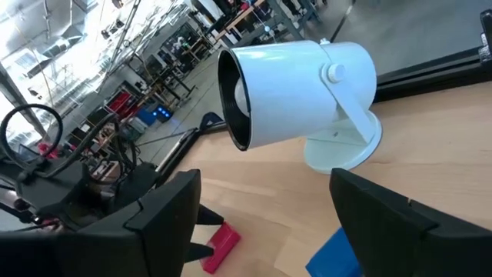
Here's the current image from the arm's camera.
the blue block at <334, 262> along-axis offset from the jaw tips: 0.07 m
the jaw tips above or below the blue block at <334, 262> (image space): above
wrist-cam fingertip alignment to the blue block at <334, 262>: right by 0.07 m; down by 0.12 m
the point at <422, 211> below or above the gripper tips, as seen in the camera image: below
